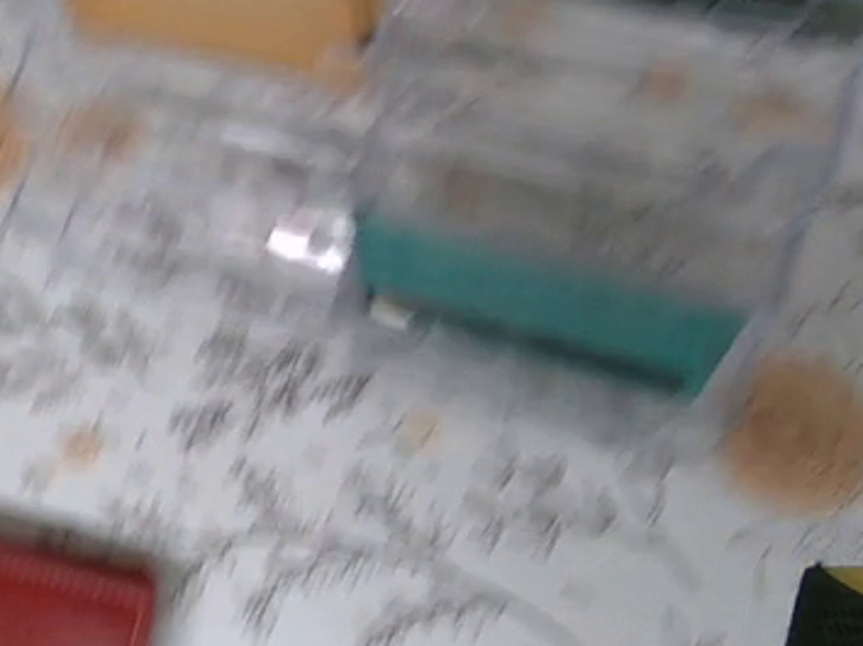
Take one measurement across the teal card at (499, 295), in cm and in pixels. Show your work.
Real size ≈ 9.0 cm
Edges: (355, 256), (722, 356)
Size in pixels = √((722 − 355)² + (356 − 256)²) = 380 px
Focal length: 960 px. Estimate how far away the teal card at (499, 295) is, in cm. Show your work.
Distance from the camera = focal length × real size ÷ size in pixels = 960 × 9.0 ÷ 380 = 22.7 cm
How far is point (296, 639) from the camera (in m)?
0.250
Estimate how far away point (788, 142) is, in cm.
26.4
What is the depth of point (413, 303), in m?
0.254
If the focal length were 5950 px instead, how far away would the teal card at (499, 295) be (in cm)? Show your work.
Distance from the camera = focal length × real size ÷ size in pixels = 5950 × 9.0 ÷ 380 = 140.9 cm
